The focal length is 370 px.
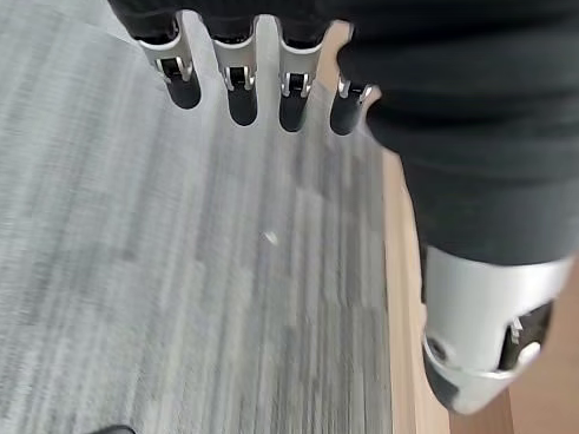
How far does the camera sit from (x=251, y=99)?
6.88 inches

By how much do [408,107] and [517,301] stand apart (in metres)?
0.038

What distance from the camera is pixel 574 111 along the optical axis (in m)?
0.048

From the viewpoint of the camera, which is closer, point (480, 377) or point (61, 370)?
point (480, 377)

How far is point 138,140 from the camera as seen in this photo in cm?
69.2

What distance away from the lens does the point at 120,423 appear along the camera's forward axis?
0.548 meters

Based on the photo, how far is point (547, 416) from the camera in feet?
2.524

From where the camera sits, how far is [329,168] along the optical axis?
0.961 metres

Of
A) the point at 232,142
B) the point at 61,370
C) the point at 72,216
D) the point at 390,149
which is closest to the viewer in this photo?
the point at 390,149

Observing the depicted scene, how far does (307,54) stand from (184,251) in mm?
587

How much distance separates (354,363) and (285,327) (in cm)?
19.3

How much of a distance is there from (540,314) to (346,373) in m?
0.815

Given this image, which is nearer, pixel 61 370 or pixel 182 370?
pixel 61 370

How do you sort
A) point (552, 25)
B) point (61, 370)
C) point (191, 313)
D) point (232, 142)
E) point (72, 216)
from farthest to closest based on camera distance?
point (232, 142)
point (191, 313)
point (72, 216)
point (61, 370)
point (552, 25)

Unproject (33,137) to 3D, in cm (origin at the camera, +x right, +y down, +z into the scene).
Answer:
(-42.5, -13.3, 59.1)

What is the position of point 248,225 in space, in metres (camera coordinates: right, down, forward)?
(-0.088, 0.017, 0.777)

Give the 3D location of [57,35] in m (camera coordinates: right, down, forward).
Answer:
(-0.433, -0.338, 0.664)

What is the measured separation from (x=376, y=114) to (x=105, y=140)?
0.698m

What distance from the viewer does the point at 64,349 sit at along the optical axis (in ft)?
1.751

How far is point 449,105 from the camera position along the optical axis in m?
0.054

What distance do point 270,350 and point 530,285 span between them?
2.336 ft

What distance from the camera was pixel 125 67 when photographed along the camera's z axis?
72.2cm

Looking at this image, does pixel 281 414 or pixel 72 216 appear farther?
pixel 281 414
